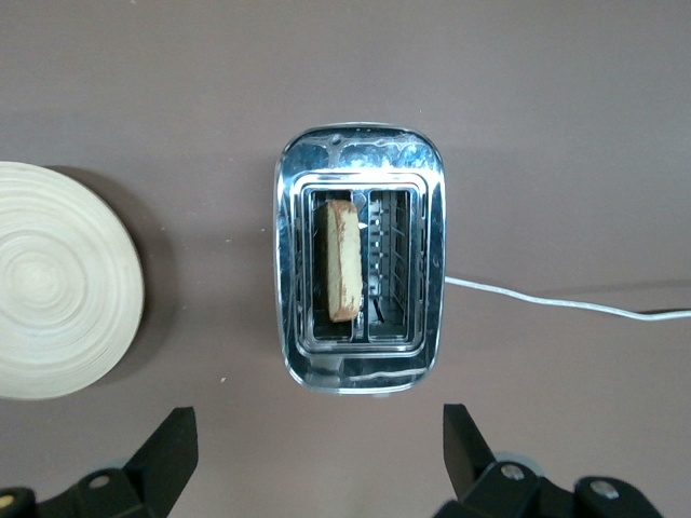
Give me the difference in range between point [660, 360] and point [68, 86], the first being farther.
Options: 4 cm | 8 cm
8 cm
what depth is point [488, 262] at
Options: 56 cm | 182 cm | 101 cm
56 cm
Tell me how far it is between point [22, 204] and point [371, 33].
Options: 102 cm | 23 cm | 48 cm
48 cm
Where along the depth axis is point [371, 33], counting from the camera?
Options: 51 cm | 98 cm
51 cm
What's the straight distance from point [64, 182] over to point [68, 86]?
Options: 28 cm | 12 cm | 19 cm | 43 cm
12 cm
